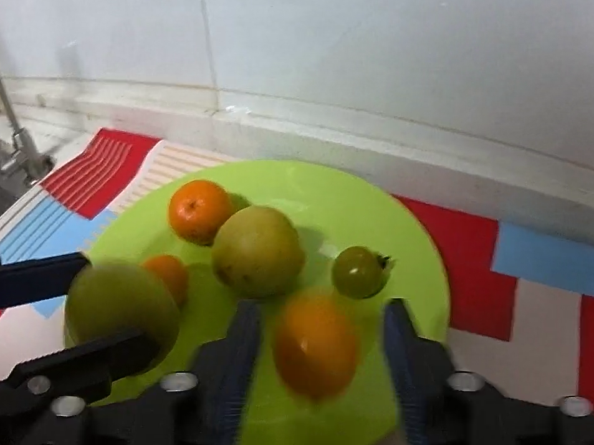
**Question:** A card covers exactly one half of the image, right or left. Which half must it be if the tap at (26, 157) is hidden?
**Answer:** left

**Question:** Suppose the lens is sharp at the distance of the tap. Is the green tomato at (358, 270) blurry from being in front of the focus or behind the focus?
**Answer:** in front of the focus

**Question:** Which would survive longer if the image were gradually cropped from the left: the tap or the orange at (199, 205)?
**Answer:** the orange

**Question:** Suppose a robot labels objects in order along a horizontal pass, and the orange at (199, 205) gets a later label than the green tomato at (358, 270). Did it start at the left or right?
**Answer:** right

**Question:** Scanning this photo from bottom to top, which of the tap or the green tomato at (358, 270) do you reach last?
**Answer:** the tap

